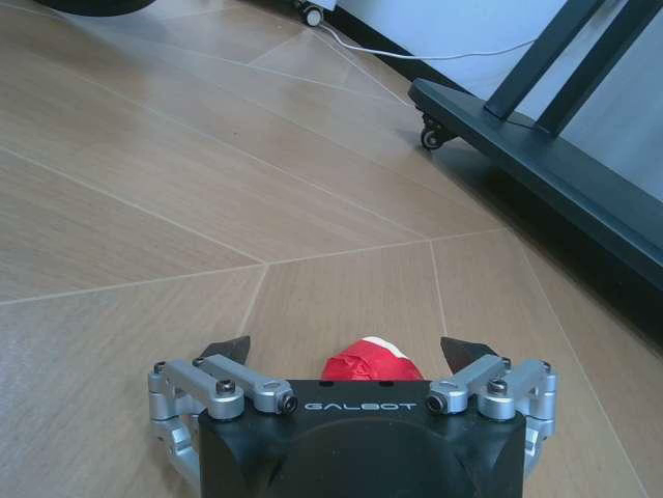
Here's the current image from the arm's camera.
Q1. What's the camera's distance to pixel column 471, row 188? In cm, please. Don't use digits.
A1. Sixty centimetres

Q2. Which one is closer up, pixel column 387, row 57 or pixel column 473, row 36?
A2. Pixel column 473, row 36

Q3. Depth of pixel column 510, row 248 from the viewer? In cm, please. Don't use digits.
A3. Forty-eight centimetres

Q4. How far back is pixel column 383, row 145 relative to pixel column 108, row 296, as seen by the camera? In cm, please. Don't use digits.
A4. Thirty-eight centimetres

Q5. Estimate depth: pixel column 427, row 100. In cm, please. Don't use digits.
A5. Fifty-nine centimetres

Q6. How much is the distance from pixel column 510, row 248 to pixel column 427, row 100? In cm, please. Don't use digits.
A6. Twenty-five centimetres

